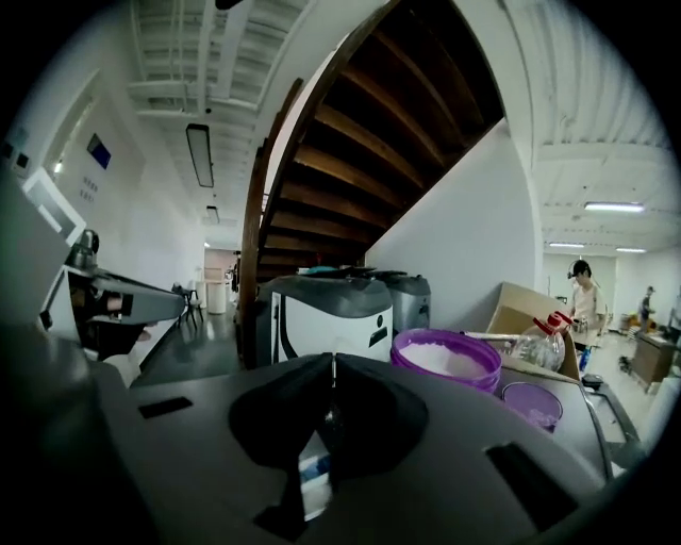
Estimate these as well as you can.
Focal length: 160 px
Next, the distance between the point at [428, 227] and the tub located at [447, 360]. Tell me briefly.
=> roughly 56.1 inches
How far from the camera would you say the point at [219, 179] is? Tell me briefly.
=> Its depth is about 78.5 inches.
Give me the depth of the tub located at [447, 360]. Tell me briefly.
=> Approximately 9.4 inches.
